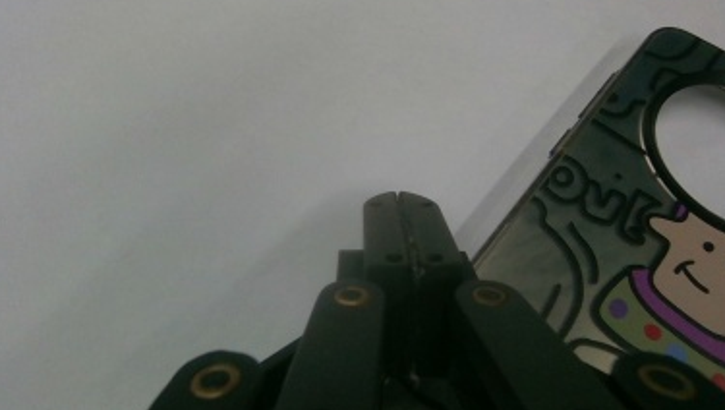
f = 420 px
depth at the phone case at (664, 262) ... 11.5 cm
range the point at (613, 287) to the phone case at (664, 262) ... 2.3 cm
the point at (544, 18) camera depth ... 15.3 cm
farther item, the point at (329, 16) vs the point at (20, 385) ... the point at (329, 16)
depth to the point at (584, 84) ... 14.2 cm
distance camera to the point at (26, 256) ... 11.1 cm
